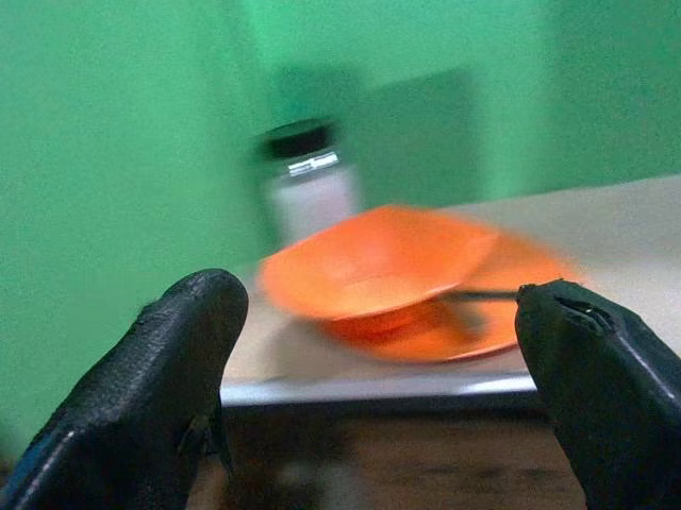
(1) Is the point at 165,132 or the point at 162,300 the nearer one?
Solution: the point at 162,300
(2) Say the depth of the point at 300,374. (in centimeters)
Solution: 35.3 centimeters
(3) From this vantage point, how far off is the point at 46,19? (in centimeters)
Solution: 30.1 centimeters
